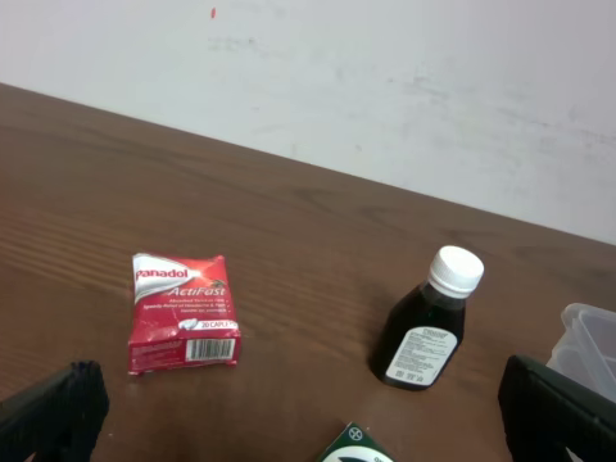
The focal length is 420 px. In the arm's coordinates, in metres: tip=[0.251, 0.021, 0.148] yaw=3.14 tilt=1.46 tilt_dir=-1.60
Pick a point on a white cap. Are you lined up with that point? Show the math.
White cap: at (457, 268)
Spot straight below the gripper: below the image
Error right in the image ≈ 0.116 m
Error up in the image ≈ 0.141 m
Image right, in the arm's axes = (cos(yaw), sin(yaw)) = (cos(3.14), sin(3.14)) = (-1.000, 0.002)
Image up, in the arm's axes = (-sin(yaw), cos(yaw)) = (-0.002, -1.000)
Move = error right · image right + error up · image up = 0.116 · (-1.000, 0.002) + 0.141 · (-0.002, -1.000) = (-0.116, -0.141) m
Target = tip + move = (0.251, 0.021) + (-0.116, -0.141) = (0.135, -0.120) m
Distance to move = √((-0.116)² + (-0.141)²) = 0.183 m
Lined up (within 0.02 m)? 0.183 ≥ 0.02, so no
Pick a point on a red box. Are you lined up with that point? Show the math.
Red box: at (185, 334)
Spot straight below the gripper: below the image
Error right in the image ≈ -0.039 m
Error up in the image ≈ 0.126 m
Image right, in the arm's axes = (cos(yaw), sin(yaw)) = (cos(3.14), sin(3.14)) = (-1.000, 0.002)
Image up, in the arm's axes = (-sin(yaw), cos(yaw)) = (-0.002, -1.000)
Move = error right · image right + error up · image up = -0.039 · (-1.000, 0.002) + 0.126 · (-0.002, -1.000) = (0.039, -0.126) m
Target = tip + move = (0.251, 0.021) + (0.039, -0.126) = (0.290, -0.105) m
Distance to move = √(0.039² + (-0.126)²) = 0.132 m
Lined up (within 0.02 m)? 0.132 ≥ 0.02, so no
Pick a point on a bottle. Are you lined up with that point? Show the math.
Bottle: at (422, 335)
Spot straight below the gripper: below the image
Error right in the image ≈ 0.114 m
Error up in the image ≈ 0.135 m
Image right, in the arm's axes = (cos(yaw), sin(yaw)) = (cos(3.14), sin(3.14)) = (-1.000, 0.002)
Image up, in the arm's axes = (-sin(yaw), cos(yaw)) = (-0.002, -1.000)
Move = error right · image right + error up · image up = 0.114 · (-1.000, 0.002) + 0.135 · (-0.002, -1.000) = (-0.114, -0.135) m
Target = tip + move = (0.251, 0.021) + (-0.114, -0.135) = (0.137, -0.114) m
Distance to move = √((-0.114)² + (-0.135)²) = 0.177 m
Lined up (within 0.02 m)? 0.177 ≥ 0.02, so no
